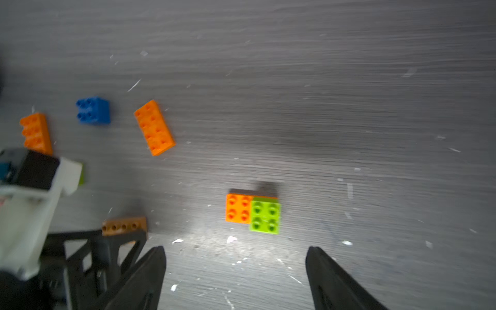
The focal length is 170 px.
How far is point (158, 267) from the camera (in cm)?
8.5
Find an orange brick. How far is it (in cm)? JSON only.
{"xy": [154, 127], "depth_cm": 23.1}
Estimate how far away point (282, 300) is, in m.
0.21
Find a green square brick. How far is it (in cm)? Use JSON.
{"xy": [266, 207], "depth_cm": 18.7}
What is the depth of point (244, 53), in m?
0.22
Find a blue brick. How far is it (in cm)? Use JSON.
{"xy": [93, 113], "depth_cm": 24.0}
